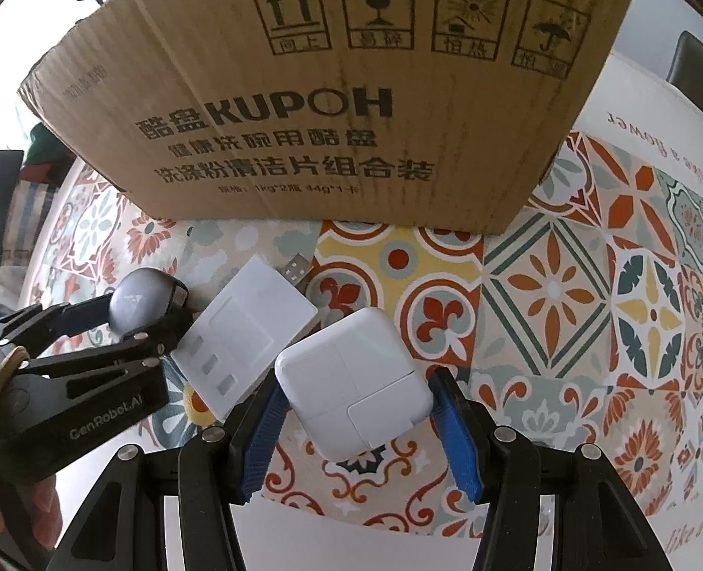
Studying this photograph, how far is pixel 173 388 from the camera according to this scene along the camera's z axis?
0.155m

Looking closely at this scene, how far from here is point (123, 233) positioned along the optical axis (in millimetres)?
199

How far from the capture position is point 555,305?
0.473ft

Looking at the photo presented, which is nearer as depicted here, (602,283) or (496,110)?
(496,110)

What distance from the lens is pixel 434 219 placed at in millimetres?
150

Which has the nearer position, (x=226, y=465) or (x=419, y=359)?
(x=226, y=465)

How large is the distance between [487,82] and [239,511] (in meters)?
0.217

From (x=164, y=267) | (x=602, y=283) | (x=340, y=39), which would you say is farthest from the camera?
(x=164, y=267)

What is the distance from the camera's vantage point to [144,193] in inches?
5.92

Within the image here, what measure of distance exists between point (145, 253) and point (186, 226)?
40 millimetres

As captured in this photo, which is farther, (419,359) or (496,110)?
(419,359)

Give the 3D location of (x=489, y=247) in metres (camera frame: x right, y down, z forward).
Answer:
(0.076, -0.021, 0.158)

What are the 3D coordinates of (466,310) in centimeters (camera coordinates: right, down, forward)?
(5.9, 1.2, 15.0)

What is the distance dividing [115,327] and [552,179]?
0.292m

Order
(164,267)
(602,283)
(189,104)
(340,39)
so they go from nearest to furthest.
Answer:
(340,39) < (189,104) < (602,283) < (164,267)

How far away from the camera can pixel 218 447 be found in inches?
2.58

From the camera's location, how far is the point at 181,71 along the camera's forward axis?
0.070 meters

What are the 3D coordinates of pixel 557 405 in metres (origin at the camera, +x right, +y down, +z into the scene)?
(0.109, 0.063, 0.128)

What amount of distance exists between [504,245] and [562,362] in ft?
0.239

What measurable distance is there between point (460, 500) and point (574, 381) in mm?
88

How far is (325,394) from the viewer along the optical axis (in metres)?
0.093

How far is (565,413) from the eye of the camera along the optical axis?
12.6 cm

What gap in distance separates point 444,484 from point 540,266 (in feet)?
0.420
